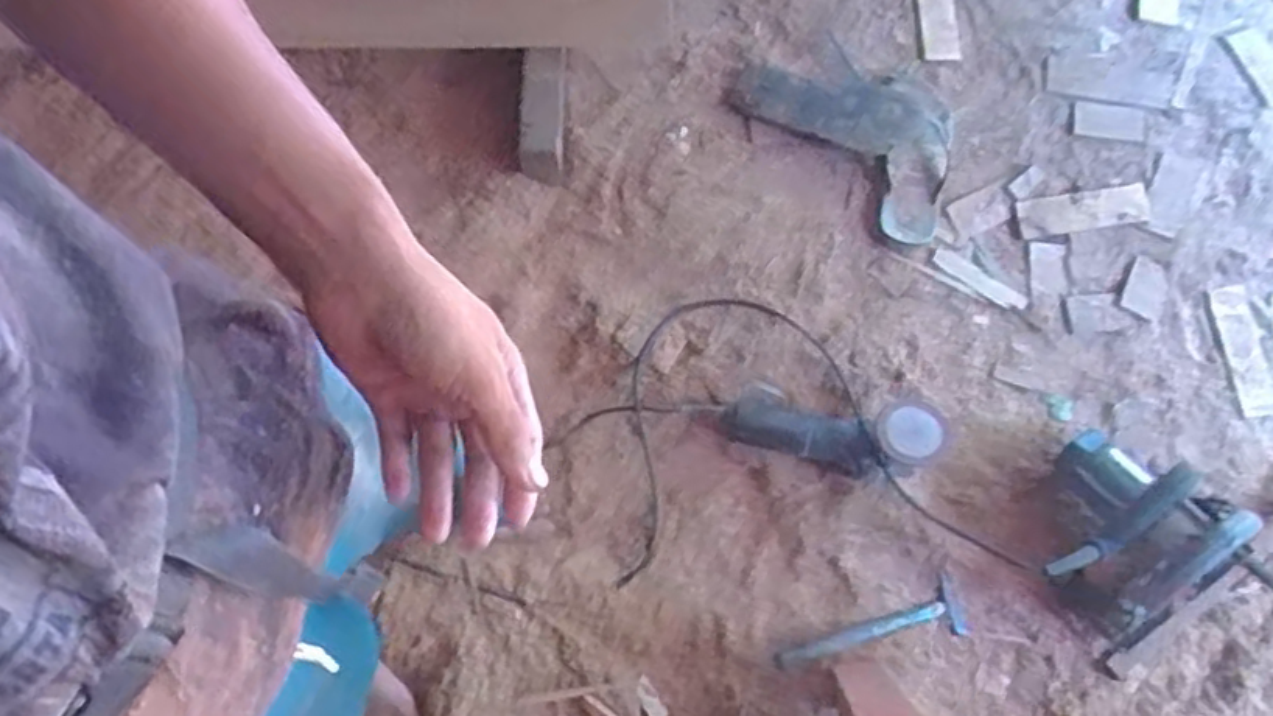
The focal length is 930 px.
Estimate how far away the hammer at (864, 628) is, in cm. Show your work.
Edge pixels: (774, 656), (966, 621)
Physical size parallel to the image plane ≈ 25.3 cm
Size in pixels = √((966 - 774)² + (656 - 621)²) = 195 px
Depth = focal length × physical size / size in pixels = 930 × 25.3 / 195 = 120.7 cm
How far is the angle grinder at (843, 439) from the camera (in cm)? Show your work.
Edge pixels: (720, 420), (946, 443)
Physical size parallel to the image plane ≈ 30.2 cm
Size in pixels = √((946 - 720)² + (443 - 420)²) = 227 px
Depth = focal length × physical size / size in pixels = 930 × 30.2 / 227 = 123.7 cm
